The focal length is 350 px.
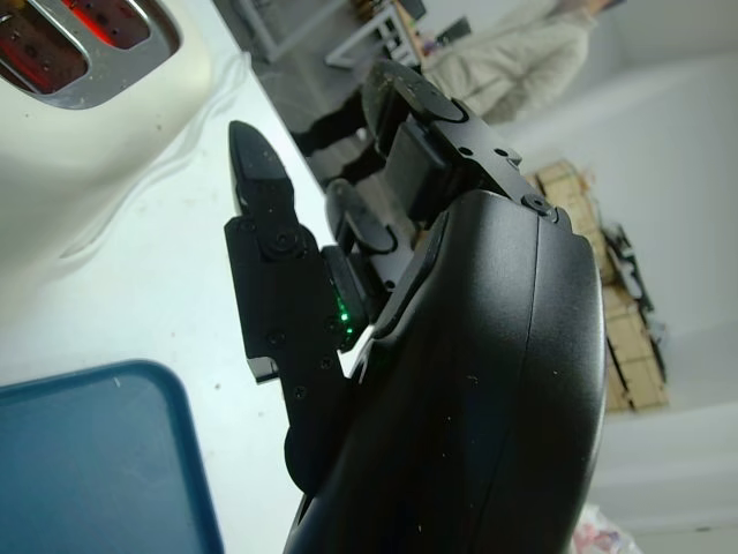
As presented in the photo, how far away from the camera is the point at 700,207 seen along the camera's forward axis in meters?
2.425

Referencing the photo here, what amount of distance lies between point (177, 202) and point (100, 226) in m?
0.070

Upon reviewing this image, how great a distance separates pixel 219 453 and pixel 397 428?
0.839 ft

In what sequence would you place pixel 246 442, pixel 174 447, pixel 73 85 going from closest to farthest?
pixel 73 85, pixel 174 447, pixel 246 442

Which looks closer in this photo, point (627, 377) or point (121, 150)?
point (121, 150)

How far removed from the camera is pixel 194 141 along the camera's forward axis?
0.338 metres

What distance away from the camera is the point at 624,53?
8.159 feet

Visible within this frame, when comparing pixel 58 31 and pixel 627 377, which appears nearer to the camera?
pixel 58 31

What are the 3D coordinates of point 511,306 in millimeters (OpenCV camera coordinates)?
(28, 6, 62)

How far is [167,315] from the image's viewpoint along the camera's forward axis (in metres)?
0.258

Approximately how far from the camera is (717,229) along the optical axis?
2403mm

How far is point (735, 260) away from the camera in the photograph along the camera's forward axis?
7.815 ft

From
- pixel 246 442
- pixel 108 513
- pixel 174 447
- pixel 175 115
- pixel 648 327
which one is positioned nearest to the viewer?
pixel 175 115

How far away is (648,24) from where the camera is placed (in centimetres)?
239.8

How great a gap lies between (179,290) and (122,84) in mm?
196

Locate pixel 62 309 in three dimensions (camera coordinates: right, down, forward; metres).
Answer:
(-0.175, 0.023, 0.204)

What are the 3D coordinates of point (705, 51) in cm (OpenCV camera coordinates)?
(243.9, -153.3, 229.7)

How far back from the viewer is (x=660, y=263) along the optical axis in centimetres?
256.1

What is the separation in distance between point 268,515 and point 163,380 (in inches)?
5.57

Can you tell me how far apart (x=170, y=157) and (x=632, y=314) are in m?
3.022

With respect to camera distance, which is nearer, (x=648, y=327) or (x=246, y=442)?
(x=246, y=442)

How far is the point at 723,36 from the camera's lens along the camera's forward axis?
2.225m

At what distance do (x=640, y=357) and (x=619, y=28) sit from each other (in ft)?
7.856
